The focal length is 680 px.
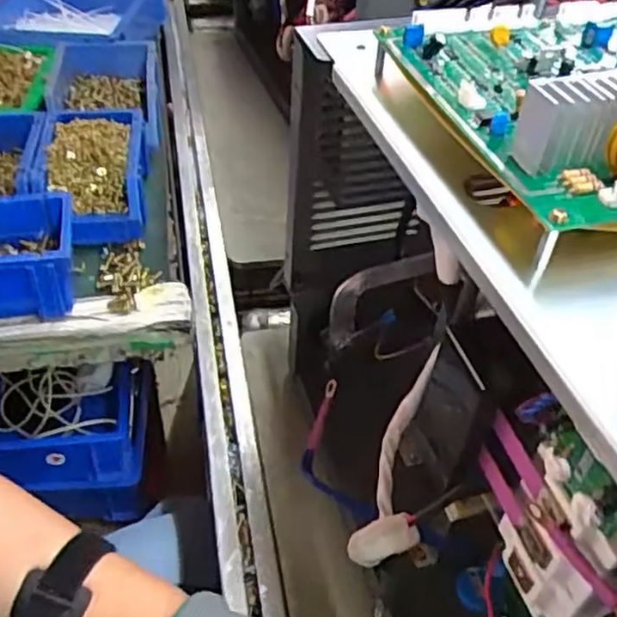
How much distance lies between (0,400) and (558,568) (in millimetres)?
694

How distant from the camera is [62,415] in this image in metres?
0.804

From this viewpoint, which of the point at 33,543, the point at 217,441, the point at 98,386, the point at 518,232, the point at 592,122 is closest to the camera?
the point at 592,122

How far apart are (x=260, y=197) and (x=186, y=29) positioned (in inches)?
20.51

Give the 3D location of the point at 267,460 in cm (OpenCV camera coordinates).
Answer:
(-3.3, 12.0, 53.8)

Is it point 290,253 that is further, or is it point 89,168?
point 89,168

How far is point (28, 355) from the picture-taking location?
0.587 metres

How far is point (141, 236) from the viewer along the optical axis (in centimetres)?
67.0

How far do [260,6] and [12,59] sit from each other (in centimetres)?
42.6

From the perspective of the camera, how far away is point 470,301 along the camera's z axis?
37.5 cm

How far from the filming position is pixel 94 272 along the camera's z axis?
0.645m

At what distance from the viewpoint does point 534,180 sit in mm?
262

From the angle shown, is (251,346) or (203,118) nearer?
(251,346)

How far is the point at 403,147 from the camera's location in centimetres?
32.3

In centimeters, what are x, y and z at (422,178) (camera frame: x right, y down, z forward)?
(5.0, -5.8, 30.3)

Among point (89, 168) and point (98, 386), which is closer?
point (89, 168)

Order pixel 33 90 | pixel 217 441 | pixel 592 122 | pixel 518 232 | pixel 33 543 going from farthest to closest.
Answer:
pixel 33 90 → pixel 217 441 → pixel 33 543 → pixel 518 232 → pixel 592 122

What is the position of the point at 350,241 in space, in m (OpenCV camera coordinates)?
(0.034, -0.054, 0.555)

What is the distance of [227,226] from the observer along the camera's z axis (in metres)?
0.765

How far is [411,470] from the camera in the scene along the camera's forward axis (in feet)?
1.729

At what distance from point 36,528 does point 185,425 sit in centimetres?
39.3

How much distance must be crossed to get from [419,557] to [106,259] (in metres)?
0.390

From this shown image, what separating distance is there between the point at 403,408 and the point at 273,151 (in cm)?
53.3
